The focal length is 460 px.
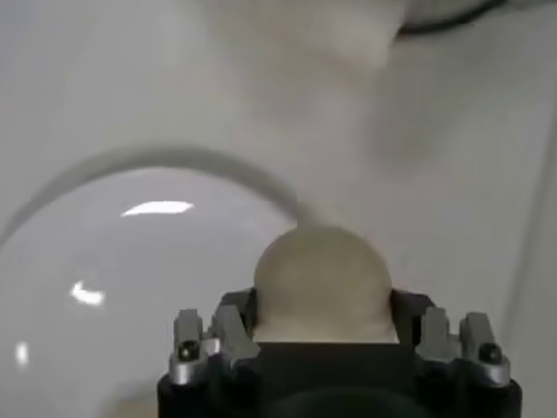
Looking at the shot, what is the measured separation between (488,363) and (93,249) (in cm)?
34.9

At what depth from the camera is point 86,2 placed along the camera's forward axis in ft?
1.34

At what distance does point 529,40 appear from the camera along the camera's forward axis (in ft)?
1.58

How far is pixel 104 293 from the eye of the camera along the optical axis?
41.1 centimetres

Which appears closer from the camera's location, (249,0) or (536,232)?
(249,0)

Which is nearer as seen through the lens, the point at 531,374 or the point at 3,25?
the point at 3,25

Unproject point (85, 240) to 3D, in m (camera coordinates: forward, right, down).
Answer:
(0.406, -0.168, 0.027)

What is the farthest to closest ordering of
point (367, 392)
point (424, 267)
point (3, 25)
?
point (424, 267), point (3, 25), point (367, 392)

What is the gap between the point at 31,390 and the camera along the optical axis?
0.40 meters

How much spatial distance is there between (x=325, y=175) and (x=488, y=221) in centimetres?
18.6

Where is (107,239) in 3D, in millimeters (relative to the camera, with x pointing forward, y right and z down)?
(410, -150, 26)

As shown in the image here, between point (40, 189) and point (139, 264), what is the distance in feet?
0.35

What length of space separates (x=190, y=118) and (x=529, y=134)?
363 millimetres

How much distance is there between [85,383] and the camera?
0.41 meters

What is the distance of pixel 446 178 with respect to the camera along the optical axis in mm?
467

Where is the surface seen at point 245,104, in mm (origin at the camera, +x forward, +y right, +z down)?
(432, -31, -99)

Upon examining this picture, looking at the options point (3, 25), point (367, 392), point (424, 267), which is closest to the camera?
point (367, 392)

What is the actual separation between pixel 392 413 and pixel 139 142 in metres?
0.35

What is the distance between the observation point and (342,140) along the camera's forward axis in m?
0.45

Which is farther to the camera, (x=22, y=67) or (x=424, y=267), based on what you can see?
(x=424, y=267)

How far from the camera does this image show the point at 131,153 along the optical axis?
0.41 m

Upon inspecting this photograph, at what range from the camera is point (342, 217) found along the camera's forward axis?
449 millimetres

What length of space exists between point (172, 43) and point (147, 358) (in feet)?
0.94
